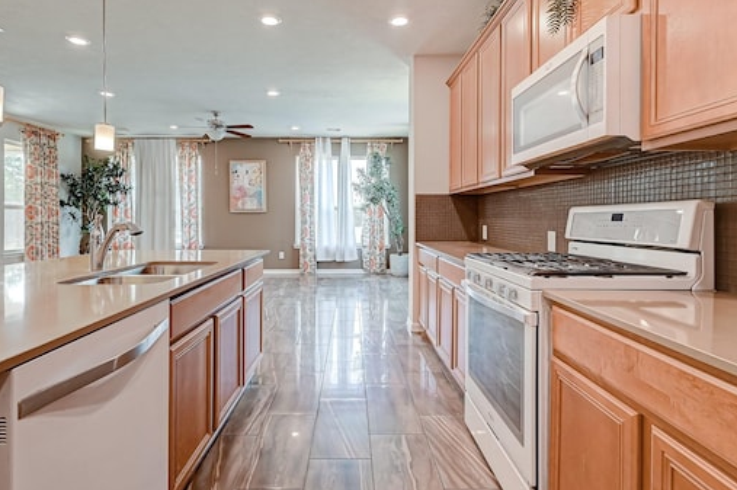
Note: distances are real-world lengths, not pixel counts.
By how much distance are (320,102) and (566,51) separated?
433 centimetres

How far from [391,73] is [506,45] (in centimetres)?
219

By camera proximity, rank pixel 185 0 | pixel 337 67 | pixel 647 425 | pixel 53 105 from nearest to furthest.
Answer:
pixel 647 425, pixel 185 0, pixel 337 67, pixel 53 105

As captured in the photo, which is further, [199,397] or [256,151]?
[256,151]

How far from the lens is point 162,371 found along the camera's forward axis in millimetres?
1404

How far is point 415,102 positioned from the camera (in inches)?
160

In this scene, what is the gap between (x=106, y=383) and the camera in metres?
1.06

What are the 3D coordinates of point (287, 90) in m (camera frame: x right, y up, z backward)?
(-0.99, 1.87, -5.13)

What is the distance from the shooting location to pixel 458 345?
8.94ft

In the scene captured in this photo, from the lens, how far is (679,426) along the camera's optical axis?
3.15 ft

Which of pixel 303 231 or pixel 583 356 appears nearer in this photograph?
pixel 583 356

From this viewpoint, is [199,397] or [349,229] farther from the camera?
[349,229]

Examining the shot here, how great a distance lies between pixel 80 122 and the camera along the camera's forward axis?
6.76 m

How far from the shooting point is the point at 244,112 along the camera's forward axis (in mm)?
6161

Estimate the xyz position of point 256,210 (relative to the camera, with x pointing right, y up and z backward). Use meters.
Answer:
(-2.16, 0.68, -8.19)

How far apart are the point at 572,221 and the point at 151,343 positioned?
2051mm

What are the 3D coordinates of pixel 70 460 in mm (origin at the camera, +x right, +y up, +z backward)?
(-656, -471, -945)

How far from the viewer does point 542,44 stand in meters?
2.09

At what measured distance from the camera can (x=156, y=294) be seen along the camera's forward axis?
139cm

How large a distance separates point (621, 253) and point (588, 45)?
0.87 m

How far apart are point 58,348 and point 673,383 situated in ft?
4.26

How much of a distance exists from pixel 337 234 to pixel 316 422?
19.4 feet

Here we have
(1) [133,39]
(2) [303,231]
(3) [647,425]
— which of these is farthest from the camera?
(2) [303,231]
